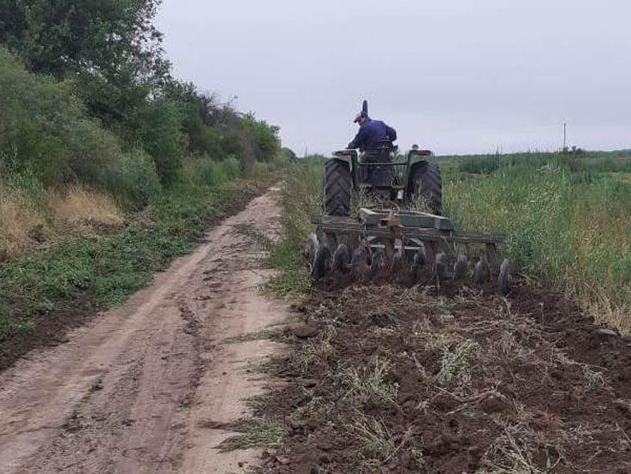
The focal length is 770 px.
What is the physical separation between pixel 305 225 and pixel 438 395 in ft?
25.1

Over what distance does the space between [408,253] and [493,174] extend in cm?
445

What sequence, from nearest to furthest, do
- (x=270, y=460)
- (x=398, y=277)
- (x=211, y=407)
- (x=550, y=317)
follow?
1. (x=270, y=460)
2. (x=211, y=407)
3. (x=550, y=317)
4. (x=398, y=277)

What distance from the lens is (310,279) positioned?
884cm

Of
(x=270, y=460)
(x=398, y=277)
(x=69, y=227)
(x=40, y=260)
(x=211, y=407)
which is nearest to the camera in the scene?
(x=270, y=460)

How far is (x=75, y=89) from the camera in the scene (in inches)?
806

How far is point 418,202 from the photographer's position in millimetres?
10885

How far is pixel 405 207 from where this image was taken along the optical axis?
11818 mm

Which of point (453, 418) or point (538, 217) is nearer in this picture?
point (453, 418)

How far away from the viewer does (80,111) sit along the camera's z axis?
18.7 metres

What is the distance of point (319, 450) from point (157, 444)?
1.03 meters

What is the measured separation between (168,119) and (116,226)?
31.8 ft

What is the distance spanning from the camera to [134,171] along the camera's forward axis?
19.4m

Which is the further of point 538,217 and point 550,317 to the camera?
point 538,217

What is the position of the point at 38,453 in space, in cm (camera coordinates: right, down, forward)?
(-160, 125, 451)

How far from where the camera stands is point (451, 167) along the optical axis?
19354 mm

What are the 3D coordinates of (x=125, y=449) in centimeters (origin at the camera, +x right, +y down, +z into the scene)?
(-111, 124, 451)

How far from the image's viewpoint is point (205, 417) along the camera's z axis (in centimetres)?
502

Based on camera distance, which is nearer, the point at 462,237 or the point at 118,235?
the point at 462,237

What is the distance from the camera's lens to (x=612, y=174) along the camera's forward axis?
13996 mm

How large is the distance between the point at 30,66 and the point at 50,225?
10222 mm

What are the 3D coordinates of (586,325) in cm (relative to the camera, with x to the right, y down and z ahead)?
(220, 72, 613)

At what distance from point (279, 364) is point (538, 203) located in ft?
14.0
